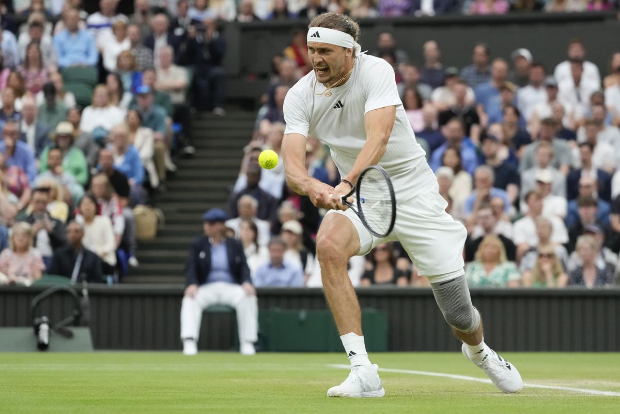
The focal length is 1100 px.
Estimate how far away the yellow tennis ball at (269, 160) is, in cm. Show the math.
Opposite edges: (257, 159), (278, 159)
Actual size ≈ 13.0 cm
Apparent size = 278 − 257 = 21 px
Distance = focal length × actual size / apparent size = 1100 × 13.0 / 21 = 681.0 cm
